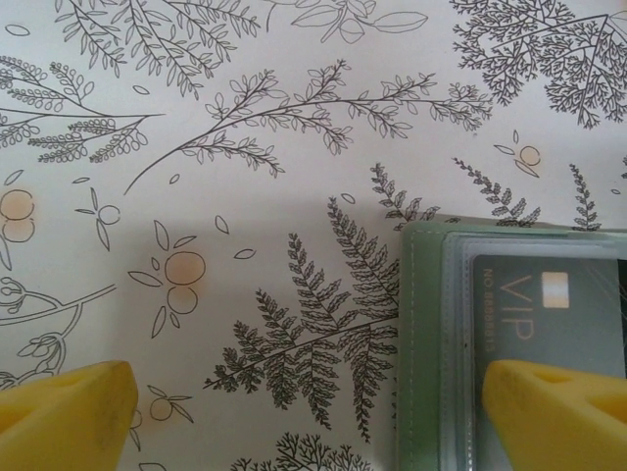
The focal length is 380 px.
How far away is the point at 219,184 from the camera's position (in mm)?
127

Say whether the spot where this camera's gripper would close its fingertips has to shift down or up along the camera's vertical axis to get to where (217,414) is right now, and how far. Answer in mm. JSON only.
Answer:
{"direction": "down", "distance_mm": 20}

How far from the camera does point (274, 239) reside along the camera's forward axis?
12.6 cm

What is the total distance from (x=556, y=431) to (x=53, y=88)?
170 mm

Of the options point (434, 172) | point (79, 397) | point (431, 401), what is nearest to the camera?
point (79, 397)

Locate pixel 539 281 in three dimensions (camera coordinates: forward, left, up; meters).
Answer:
(0.118, -0.069, -0.014)

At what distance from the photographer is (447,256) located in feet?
0.391

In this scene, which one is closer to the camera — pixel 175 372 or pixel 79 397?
pixel 79 397

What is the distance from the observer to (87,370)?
8.3 centimetres

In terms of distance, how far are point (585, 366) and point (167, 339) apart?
5.10 inches

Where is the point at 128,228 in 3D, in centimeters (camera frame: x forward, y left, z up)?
(12.3, 6.1, 0.3)

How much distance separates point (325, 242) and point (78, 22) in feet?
0.380

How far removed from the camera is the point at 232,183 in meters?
0.127

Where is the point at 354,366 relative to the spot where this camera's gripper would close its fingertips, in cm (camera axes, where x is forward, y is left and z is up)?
(2.8, -1.0, -0.7)

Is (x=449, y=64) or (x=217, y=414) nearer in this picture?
(x=217, y=414)

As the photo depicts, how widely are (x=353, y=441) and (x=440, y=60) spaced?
134 millimetres

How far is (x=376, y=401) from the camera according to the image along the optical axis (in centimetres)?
12.0

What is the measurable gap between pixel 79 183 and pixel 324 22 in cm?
10.2

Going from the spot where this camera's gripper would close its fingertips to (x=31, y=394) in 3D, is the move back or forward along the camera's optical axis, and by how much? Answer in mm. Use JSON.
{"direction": "back", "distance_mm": 24}

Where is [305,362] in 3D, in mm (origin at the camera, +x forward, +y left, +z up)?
(121, 4, -40)

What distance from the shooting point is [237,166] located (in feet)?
0.421

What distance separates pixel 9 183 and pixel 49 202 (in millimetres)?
14

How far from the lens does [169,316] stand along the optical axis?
120mm

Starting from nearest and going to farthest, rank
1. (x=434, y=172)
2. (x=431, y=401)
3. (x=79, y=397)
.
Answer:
(x=79, y=397)
(x=431, y=401)
(x=434, y=172)

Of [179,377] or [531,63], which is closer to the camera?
[179,377]

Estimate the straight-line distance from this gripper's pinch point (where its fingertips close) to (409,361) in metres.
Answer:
0.036

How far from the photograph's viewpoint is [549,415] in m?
0.073
